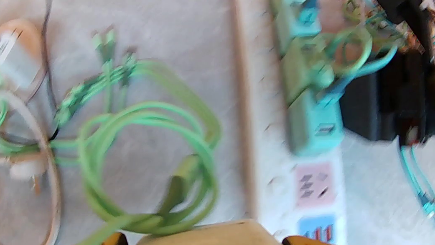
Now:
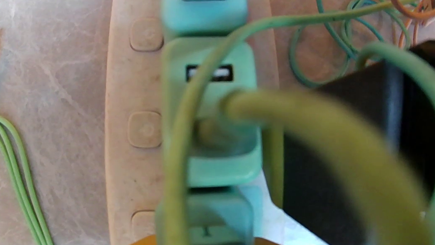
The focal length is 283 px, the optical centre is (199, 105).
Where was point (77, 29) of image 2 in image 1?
[199, 53]
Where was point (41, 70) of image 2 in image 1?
[174, 75]
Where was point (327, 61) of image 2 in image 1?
hidden
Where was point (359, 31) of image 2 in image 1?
hidden
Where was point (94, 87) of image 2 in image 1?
[212, 88]
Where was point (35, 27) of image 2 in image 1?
[168, 48]
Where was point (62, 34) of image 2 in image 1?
[188, 55]
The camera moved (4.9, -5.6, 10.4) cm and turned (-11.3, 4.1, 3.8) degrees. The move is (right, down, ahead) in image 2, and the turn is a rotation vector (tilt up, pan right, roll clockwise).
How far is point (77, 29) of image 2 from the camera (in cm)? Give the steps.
Match in image 1: (199, 53)
Lens distortion: too large to triangulate
Depth ≈ 15.1 cm
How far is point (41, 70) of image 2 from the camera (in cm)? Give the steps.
Match in image 1: (174, 75)
Lens distortion: too large to triangulate
Depth ≈ 14.6 cm
